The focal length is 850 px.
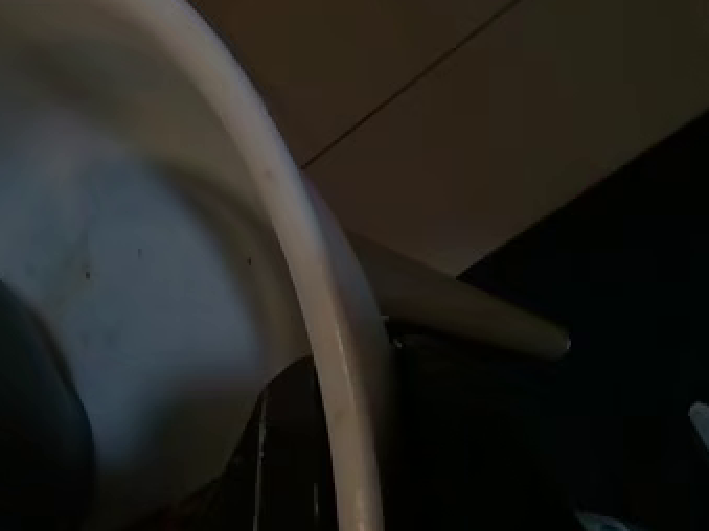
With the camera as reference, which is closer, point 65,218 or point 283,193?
point 283,193

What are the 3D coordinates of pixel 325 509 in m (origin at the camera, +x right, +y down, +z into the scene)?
(-0.003, 0.021, 0.075)

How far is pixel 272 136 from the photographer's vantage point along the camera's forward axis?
0.265ft

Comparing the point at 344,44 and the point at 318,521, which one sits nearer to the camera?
the point at 318,521

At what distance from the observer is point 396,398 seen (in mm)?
82

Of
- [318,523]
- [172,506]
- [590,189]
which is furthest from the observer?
[590,189]

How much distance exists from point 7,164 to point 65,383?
0.04 metres

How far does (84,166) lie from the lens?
0.463 ft

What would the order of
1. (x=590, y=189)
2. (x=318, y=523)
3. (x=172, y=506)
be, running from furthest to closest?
(x=590, y=189) → (x=172, y=506) → (x=318, y=523)

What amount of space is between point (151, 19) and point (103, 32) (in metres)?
0.03

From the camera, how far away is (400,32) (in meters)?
0.85

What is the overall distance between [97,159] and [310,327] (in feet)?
0.26

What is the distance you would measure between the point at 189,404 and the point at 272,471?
2.26 inches

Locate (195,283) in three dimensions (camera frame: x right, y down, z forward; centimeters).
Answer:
(-2.5, 0.3, 13.3)

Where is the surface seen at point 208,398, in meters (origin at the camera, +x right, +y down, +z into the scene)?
(-0.023, 0.021, 0.131)

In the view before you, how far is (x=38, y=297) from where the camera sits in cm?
15.0

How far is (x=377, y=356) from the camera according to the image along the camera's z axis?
81 millimetres

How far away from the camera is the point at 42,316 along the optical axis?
0.15 m

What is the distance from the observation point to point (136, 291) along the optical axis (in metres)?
0.14

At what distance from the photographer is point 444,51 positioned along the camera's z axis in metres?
0.83

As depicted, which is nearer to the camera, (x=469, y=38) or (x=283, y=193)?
(x=283, y=193)

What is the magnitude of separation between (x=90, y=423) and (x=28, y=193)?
4.2 centimetres
